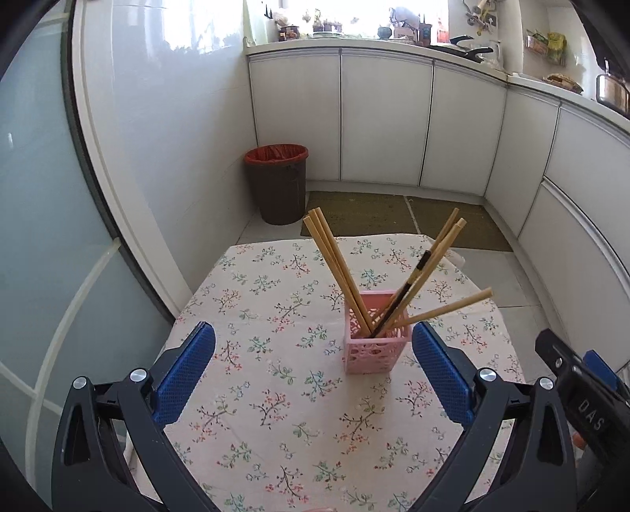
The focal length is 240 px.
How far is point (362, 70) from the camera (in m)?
0.774
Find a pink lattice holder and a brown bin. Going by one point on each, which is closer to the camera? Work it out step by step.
Pink lattice holder: at (364, 354), depth ~ 27.2 cm
Brown bin: at (276, 169), depth ~ 85.0 cm
Comparison: 27.2 < 85.0
Answer: pink lattice holder
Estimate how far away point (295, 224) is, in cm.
104.4
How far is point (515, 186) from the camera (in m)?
0.776
